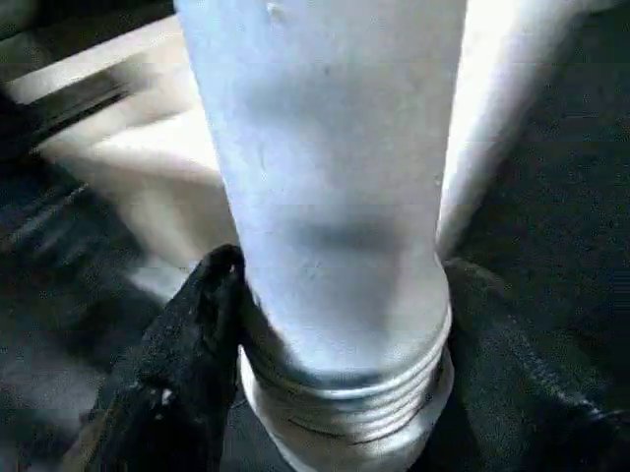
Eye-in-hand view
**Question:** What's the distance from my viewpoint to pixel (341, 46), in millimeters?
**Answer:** 52 millimetres

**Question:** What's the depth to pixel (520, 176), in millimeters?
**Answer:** 171 millimetres

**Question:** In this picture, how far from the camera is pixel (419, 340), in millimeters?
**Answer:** 83 millimetres

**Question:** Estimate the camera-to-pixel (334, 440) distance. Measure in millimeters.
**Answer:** 90 millimetres

